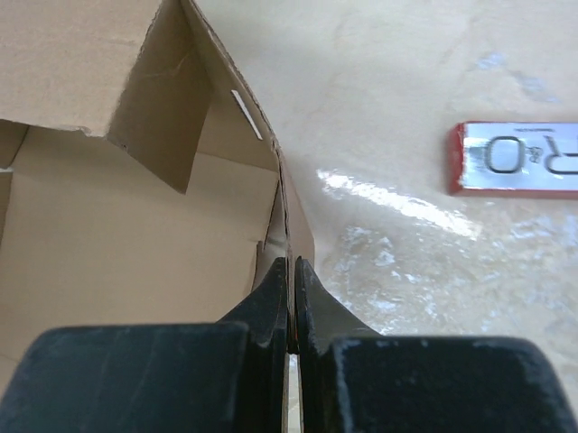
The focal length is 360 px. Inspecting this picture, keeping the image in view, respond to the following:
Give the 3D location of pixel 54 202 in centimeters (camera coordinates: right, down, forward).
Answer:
(-21.9, -1.8, 31.9)

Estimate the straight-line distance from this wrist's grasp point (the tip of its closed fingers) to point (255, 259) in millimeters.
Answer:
151

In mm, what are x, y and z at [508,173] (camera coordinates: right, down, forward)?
(145, -33, 240)

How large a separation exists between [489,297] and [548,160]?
113mm

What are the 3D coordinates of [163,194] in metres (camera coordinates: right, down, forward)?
(-0.114, -0.024, 0.305)

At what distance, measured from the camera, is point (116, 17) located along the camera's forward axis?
0.363 ft

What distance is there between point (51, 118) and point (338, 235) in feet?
0.732

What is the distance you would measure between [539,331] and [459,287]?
0.070m

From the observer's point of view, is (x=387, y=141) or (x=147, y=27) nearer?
(x=147, y=27)

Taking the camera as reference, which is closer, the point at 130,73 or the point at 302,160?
the point at 130,73

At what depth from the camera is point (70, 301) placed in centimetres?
31.7

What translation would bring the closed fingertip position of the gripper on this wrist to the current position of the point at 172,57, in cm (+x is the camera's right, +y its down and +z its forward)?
(-4.3, -7.7, -2.3)

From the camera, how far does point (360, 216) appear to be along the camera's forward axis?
0.295 meters

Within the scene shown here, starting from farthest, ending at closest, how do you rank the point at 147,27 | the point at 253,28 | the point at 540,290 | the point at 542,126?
the point at 253,28 → the point at 540,290 → the point at 542,126 → the point at 147,27

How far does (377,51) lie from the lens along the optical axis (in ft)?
0.953

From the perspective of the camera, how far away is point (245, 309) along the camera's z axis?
89mm

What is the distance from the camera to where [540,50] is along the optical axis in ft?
0.894

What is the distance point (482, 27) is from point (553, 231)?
170mm

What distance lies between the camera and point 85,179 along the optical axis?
0.315m

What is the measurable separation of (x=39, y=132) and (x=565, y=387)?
0.495 m

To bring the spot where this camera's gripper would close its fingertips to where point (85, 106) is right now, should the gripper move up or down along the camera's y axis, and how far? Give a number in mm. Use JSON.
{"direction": "up", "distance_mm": 54}

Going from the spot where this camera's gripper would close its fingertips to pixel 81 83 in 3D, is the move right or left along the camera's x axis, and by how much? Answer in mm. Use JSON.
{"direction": "left", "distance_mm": 66}

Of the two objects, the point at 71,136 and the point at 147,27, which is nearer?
the point at 147,27

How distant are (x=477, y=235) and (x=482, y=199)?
0.029m

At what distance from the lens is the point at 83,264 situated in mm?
316

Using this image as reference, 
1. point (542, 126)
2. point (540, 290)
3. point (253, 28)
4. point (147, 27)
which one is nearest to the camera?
point (147, 27)

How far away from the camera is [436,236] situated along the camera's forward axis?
0.287 meters
